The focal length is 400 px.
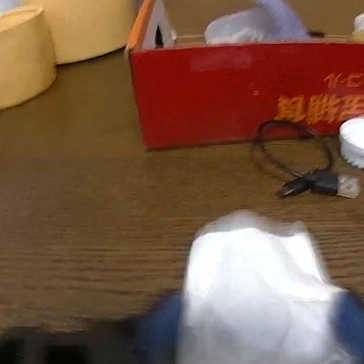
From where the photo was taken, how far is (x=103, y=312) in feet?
0.565

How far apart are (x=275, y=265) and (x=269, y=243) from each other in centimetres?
1.0

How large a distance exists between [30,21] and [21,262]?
9.47 inches

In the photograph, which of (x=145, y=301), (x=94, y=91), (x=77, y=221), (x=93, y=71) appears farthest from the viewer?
(x=93, y=71)

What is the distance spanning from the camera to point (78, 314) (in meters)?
0.173

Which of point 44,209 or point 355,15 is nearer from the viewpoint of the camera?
point 44,209

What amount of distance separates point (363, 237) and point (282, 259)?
6.5cm

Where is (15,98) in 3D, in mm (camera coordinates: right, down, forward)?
(-164, -80, 360)

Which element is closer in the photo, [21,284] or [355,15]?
[21,284]

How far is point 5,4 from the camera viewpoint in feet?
2.227

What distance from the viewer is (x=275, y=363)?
125 millimetres

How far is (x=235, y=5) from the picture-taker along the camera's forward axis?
0.415 metres

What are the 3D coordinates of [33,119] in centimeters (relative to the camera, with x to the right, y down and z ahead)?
(-13.1, -5.4, 33.3)

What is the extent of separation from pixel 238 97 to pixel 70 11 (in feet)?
0.836

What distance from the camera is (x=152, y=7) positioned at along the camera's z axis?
1.077 feet

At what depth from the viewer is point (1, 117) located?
1.143 ft

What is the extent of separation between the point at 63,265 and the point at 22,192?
7.9 centimetres

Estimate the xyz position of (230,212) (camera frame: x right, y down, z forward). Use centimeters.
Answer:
(2.6, 1.7, 21.4)

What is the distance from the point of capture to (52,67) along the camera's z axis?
0.391 meters

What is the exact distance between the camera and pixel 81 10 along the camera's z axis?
0.397 m

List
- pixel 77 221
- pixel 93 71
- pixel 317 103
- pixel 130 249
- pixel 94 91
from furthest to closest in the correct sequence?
pixel 93 71 → pixel 94 91 → pixel 317 103 → pixel 77 221 → pixel 130 249

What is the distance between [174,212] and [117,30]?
29.3 centimetres
